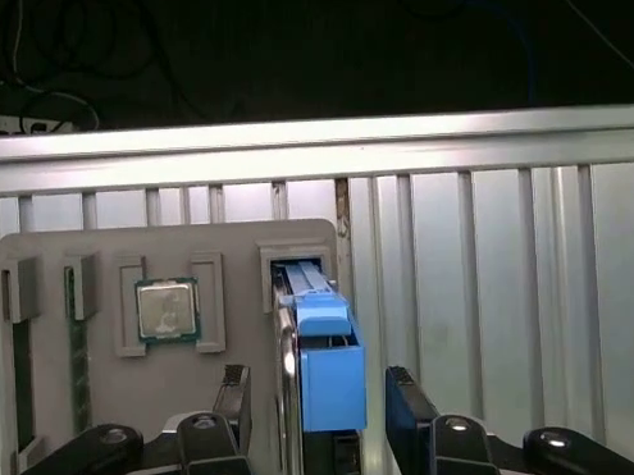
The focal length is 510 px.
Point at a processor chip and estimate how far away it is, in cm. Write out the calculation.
Pixel: (167, 301)
Edges: (166, 281), (168, 339)
Span in pixels = √((168 - 166)² + (339 - 281)²) = 58 px
Physical span ≈ 3.5 cm
Depth = focal length × physical span / span in pixels = 510 × 3.5 / 58 = 30.8 cm
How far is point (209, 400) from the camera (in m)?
0.308
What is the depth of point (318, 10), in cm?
115.7
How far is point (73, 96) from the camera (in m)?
1.142
